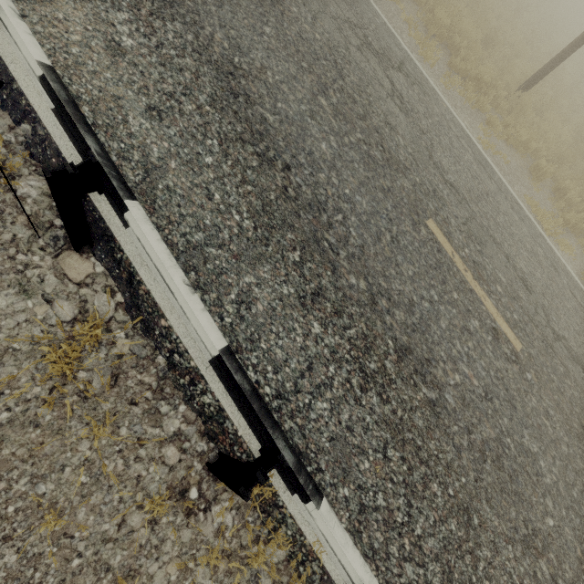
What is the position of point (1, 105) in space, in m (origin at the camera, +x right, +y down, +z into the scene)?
(-2.45, -1.57, 2.46)

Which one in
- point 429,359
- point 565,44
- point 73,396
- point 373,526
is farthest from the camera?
point 565,44

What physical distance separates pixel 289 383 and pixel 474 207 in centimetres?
461

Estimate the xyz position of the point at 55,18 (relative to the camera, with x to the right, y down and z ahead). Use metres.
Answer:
(-2.27, -2.63, 2.80)

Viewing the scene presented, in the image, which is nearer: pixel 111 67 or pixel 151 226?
pixel 151 226

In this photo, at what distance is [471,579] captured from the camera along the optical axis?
103 inches

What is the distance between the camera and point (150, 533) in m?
1.96

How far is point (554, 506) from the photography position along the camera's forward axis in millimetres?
3324

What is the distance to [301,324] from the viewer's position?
9.12 ft

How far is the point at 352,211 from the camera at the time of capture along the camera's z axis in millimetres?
3596

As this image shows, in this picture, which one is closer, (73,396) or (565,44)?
(73,396)

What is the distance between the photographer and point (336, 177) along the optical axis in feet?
12.1

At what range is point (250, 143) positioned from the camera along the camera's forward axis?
328 centimetres

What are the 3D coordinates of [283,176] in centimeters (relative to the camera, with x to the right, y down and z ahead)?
(-10, -131, 331)

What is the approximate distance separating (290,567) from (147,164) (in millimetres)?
3540

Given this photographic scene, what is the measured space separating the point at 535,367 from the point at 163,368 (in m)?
4.80

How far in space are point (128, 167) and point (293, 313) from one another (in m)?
1.99

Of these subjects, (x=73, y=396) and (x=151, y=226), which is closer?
(x=151, y=226)

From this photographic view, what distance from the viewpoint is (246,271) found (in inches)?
108

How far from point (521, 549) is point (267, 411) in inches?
133

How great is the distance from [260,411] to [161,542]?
51.3 inches

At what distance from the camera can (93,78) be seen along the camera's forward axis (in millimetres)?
2758

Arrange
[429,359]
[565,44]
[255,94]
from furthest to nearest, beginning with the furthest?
[565,44] > [255,94] > [429,359]
